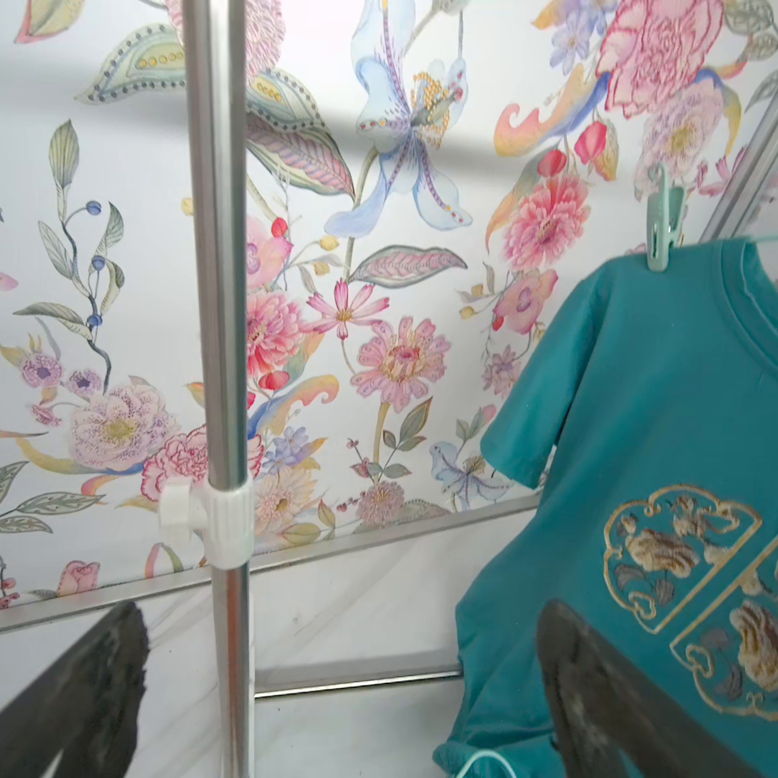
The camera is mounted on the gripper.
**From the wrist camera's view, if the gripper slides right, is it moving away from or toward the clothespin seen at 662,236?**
Toward.

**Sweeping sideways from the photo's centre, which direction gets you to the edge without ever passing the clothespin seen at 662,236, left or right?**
Left.

